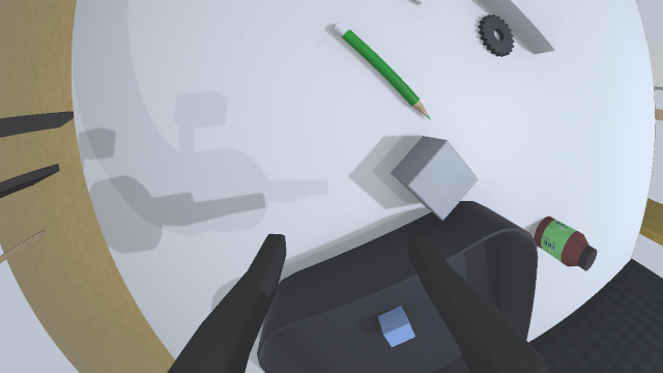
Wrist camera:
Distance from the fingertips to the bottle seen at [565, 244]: 0.299 metres.
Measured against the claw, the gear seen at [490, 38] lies right.
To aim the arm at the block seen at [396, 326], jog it 0.064 metres right and 0.159 metres down.
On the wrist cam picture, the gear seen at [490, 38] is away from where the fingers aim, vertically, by 0.154 metres up.
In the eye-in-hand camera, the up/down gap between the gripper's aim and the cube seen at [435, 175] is 0.018 metres up.
